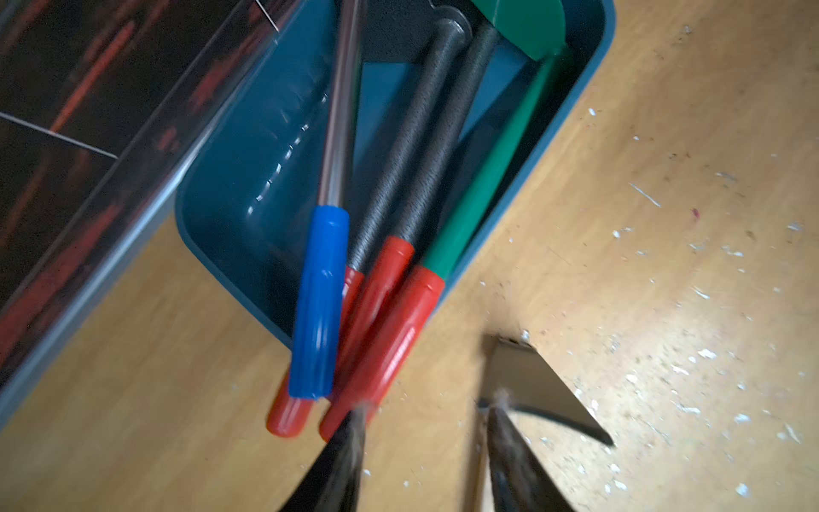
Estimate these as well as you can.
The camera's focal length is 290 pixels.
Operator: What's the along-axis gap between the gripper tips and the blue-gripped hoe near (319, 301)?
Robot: 8.3 cm
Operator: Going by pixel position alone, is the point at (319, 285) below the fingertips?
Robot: no
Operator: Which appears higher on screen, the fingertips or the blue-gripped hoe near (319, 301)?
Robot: the blue-gripped hoe near (319, 301)
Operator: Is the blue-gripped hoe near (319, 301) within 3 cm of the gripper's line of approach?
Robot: no
